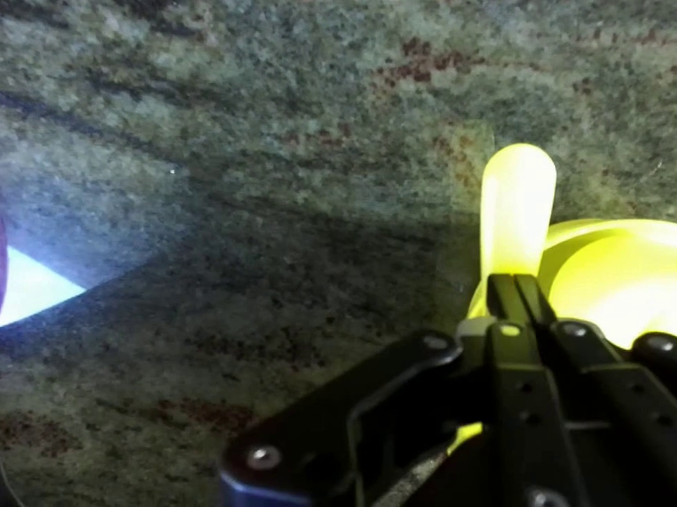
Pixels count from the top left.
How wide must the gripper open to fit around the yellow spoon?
0.9in.

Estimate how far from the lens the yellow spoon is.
6.4in.

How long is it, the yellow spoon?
1.6in.

